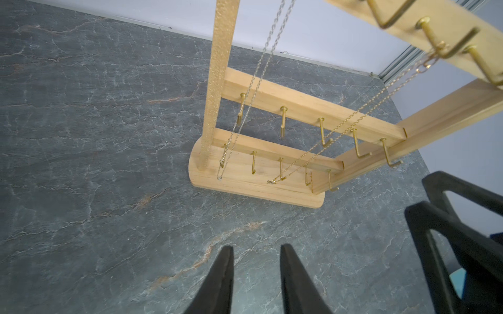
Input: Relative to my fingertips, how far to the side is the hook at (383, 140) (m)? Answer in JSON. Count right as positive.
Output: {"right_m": 0.141}
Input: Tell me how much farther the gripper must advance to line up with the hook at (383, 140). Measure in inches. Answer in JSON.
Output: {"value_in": 4.6}
